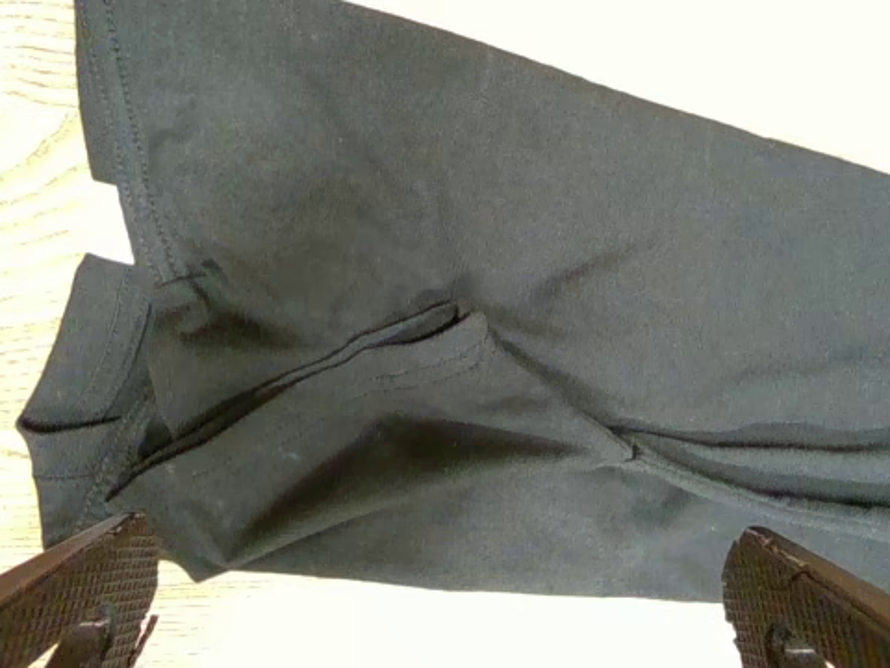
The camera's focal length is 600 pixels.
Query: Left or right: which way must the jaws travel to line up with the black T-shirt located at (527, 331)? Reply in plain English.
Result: Pretty sure it's right.
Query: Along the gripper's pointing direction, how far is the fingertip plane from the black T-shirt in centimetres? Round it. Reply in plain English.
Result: Looks like 15cm.
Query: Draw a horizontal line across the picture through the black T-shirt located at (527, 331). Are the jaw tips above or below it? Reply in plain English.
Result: The jaw tips appear below the black T-shirt located at (527, 331) in the picture.
